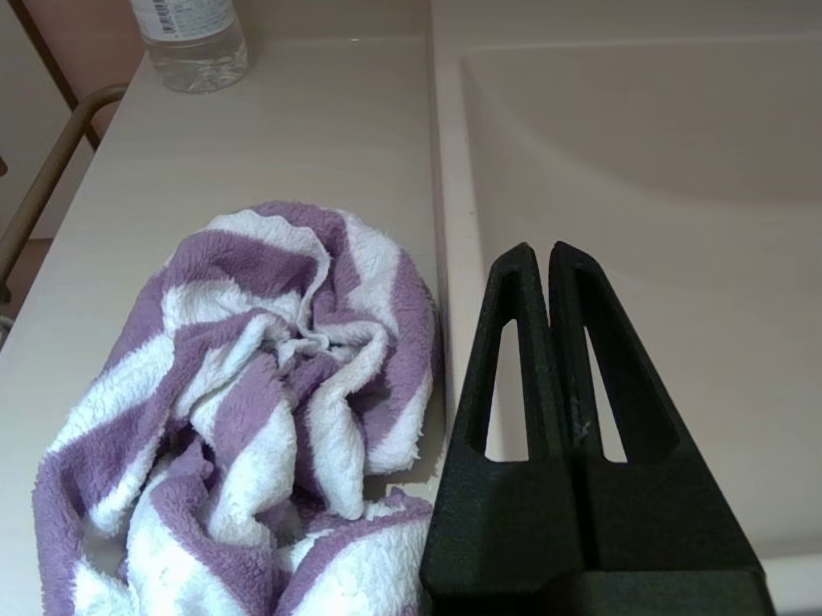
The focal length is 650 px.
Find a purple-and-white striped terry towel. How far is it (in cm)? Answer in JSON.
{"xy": [255, 399], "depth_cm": 22.7}
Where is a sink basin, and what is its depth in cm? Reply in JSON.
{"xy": [668, 137], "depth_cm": 46.3}
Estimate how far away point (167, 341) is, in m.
0.258
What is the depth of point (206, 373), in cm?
24.0
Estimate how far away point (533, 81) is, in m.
0.439
